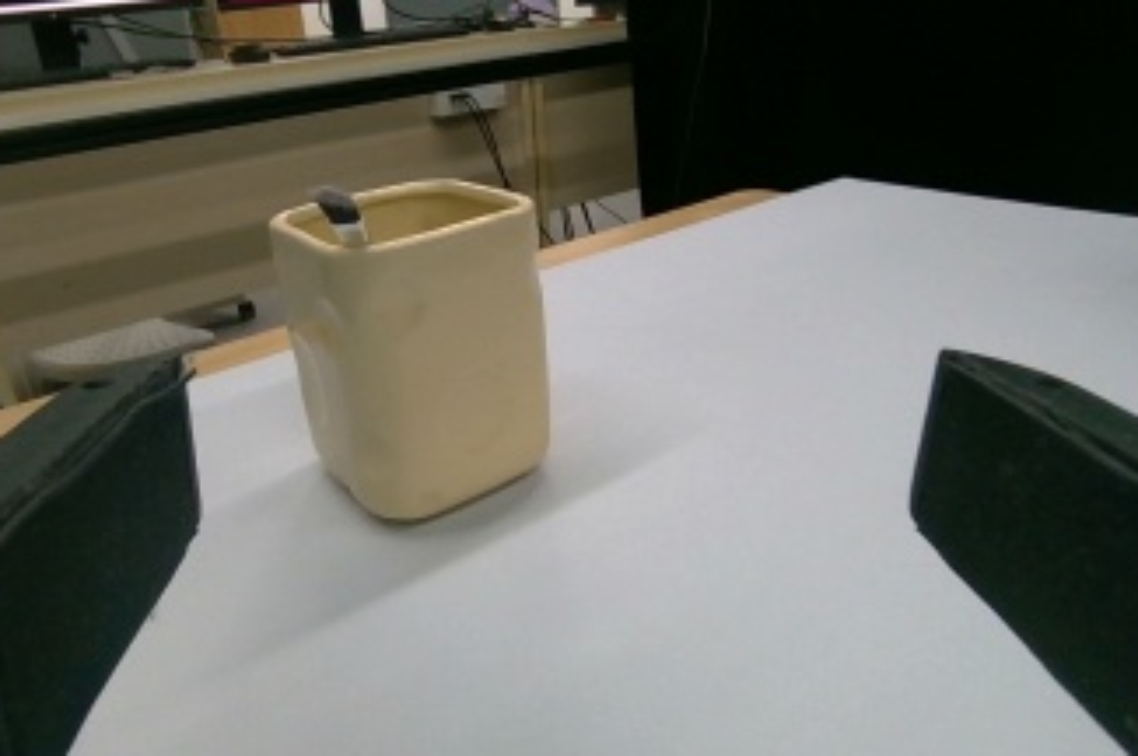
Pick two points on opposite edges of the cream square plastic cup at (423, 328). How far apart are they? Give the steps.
Actual size ≈ 13.1 cm
Opposite edges: (393, 186), (460, 501)
Size in the image = √((460 - 393)² + (501 - 186)²) = 322 px
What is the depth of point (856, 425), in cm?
31.7
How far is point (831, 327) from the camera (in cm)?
40.8
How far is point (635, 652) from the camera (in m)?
0.22
